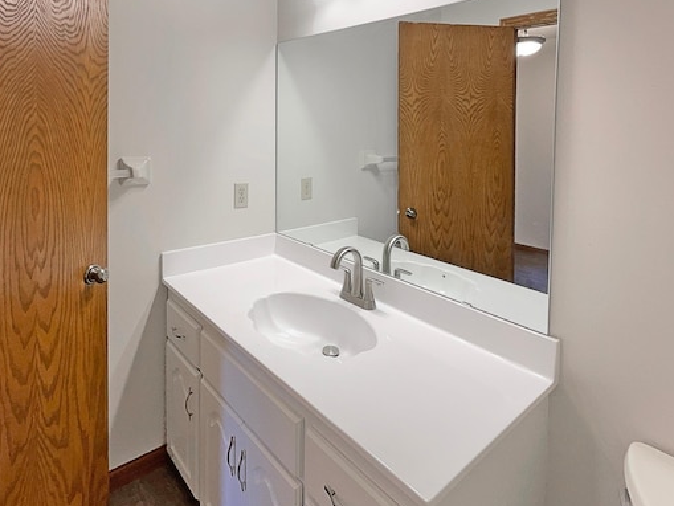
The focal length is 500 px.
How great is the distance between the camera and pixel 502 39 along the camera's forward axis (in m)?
1.30

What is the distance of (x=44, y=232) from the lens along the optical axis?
50.1 inches

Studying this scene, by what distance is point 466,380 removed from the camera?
3.87 ft

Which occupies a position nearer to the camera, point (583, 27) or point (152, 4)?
point (583, 27)

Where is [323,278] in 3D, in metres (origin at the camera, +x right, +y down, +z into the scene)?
(-0.05, 0.10, 1.91)

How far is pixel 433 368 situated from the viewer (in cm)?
123

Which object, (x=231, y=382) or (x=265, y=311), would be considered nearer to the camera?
(x=231, y=382)

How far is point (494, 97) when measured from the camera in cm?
135

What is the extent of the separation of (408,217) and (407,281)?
21cm

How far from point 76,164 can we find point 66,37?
325 millimetres

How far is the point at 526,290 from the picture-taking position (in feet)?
4.22

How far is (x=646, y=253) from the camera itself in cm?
106

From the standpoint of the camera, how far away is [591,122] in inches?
44.2

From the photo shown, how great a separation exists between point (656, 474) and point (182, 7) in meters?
1.94

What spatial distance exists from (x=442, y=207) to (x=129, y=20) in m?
1.21

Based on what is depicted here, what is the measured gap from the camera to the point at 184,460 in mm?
1784

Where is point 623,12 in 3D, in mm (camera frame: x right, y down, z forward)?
(579, -486, 1052)

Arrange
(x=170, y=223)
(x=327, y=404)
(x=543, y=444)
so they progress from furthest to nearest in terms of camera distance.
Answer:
(x=170, y=223) > (x=543, y=444) > (x=327, y=404)

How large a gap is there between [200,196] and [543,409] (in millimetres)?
1395

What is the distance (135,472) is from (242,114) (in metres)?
1.46

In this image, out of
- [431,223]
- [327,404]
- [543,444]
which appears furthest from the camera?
[431,223]

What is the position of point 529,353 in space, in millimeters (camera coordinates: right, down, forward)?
(471, 247, 1245)

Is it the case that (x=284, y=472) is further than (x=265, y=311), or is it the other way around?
(x=265, y=311)
